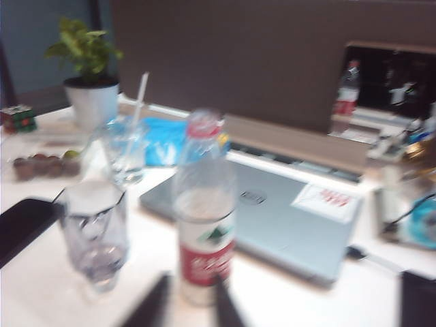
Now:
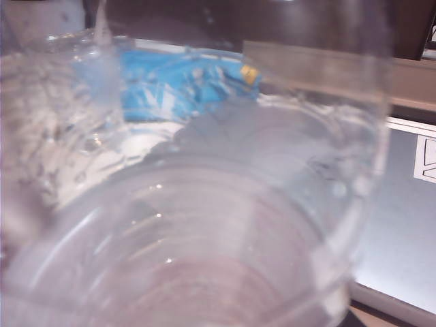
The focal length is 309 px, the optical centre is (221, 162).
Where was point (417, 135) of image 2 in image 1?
[306, 184]
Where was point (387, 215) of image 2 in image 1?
[268, 220]
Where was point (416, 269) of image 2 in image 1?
[270, 240]
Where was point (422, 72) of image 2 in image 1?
[330, 142]
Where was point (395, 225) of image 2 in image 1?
[270, 224]
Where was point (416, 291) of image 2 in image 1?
[265, 247]
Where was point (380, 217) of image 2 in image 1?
[265, 221]
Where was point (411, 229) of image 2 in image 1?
[276, 226]
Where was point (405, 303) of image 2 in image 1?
[259, 251]
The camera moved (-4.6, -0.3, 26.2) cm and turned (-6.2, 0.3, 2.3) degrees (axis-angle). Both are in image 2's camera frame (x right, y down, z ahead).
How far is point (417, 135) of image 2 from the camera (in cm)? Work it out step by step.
Same point in image 1: (306, 184)
Lens distortion: small
Corrected for the turn = (306, 184) rotated by (6.2, -0.3, -2.3) degrees = (304, 147)
Parallax in x = 304 − 417 = -113 px
Pixels from centre = 304 − 221 = 83 px
Depth = (focal length × move right − pixels from centre × move ahead) ÷ parallax = (309 × (-4.6) − 83 × 26.2) ÷ (-113) = (-1421.4 − 2174.6) ÷ (-113) = -3596 ÷ (-113) = 31.8 cm
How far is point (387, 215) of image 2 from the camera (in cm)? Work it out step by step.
Same point in image 1: (268, 220)
Lens distortion: small
Corrected for the turn = (268, 220) rotated by (6.2, -0.3, -2.3) degrees = (267, 184)
Parallax in x = 267 − 387 = -120 px
Pixels from centre = 267 − 221 = 46 px
Depth = (focal length × move right − pixels from centre × move ahead) ÷ parallax = (309 × (-4.6) − 46 × 26.2) ÷ (-120) = (-1421.4 − 1205.2) ÷ (-120) = -2626.6 ÷ (-120) = 21.9 cm
